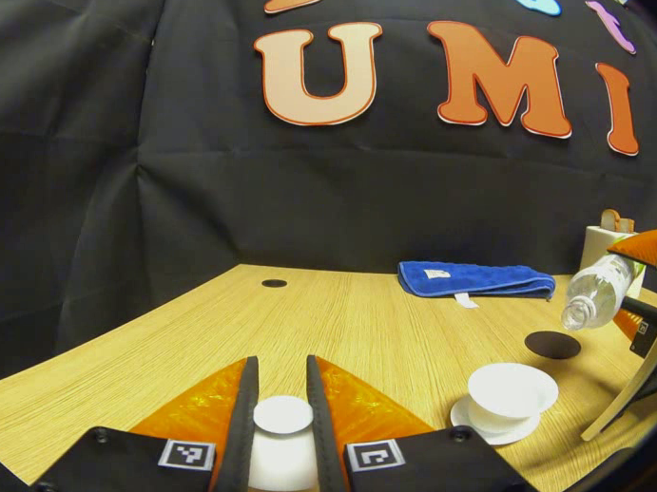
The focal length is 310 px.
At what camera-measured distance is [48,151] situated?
357 millimetres

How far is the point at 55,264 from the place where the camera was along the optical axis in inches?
16.15

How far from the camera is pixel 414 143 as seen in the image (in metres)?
0.65

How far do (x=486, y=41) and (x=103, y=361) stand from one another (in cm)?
101.2

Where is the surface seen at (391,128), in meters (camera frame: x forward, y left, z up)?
(0.645, -0.153, 0.302)

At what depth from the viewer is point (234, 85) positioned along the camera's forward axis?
67.8cm

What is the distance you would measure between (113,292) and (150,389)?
1.561ft

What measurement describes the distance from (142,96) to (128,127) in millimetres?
122

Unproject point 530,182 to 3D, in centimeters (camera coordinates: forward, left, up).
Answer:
(60.8, -49.7, 16.1)

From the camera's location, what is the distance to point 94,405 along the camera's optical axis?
0.601 feet

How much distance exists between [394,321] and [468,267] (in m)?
0.31

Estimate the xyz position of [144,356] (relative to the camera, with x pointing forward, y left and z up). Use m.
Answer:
(0.296, 0.214, -0.157)

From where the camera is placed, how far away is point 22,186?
31.5 centimetres

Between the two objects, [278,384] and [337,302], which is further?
[337,302]

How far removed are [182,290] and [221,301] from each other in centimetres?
32.3

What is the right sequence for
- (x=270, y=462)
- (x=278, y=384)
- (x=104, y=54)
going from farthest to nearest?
(x=104, y=54), (x=278, y=384), (x=270, y=462)

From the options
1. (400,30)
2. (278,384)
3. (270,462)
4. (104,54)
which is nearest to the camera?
(270,462)

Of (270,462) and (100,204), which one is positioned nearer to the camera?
(270,462)

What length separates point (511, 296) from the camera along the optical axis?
586 millimetres

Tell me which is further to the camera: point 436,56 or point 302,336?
point 436,56

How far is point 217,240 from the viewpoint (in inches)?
31.12

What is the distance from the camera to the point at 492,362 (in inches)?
13.35

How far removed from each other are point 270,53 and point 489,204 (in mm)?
696
